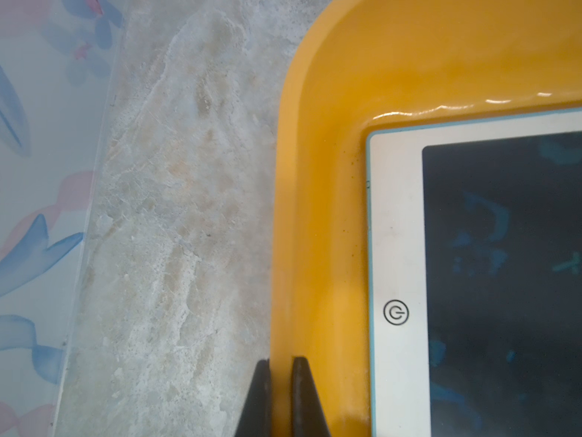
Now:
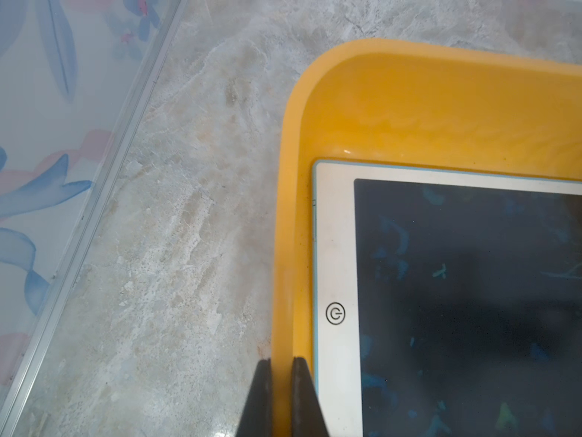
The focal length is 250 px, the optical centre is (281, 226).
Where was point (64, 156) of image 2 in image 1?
[39, 217]
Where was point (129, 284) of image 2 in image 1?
[119, 371]
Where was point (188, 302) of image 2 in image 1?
[185, 395]
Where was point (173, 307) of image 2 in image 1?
[168, 400]
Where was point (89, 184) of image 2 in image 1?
[80, 236]
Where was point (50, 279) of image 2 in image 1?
[61, 346]
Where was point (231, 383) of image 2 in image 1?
out of view
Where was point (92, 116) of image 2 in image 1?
[62, 161]
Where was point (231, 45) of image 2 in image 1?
[194, 26]
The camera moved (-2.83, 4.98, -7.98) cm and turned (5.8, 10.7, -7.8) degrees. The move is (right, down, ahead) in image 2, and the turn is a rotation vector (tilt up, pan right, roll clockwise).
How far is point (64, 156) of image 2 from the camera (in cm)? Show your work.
Match in image 1: (39, 217)
Lens distortion: small
With the camera's turn undone = (39, 217) rotated by (-5.8, -10.7, 7.8) degrees = (-68, 199)
Parallax in x = -68 - 64 = -132 px
Pixels from centre = -68 - 281 = -349 px
Depth = (focal length * move right - pixels from centre * move ahead) / parallax = (250 * (-2.83) - (-349) * (-7.98)) / (-132) = (-707.5 - 2785.02) / (-132) = -3492.52 / (-132) = 26.5 cm
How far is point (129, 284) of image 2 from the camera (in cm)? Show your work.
Match in image 1: (119, 371)
Lens distortion: small, but non-square pixels can throw off triangulation
Estimated depth ≈ 23.1 cm
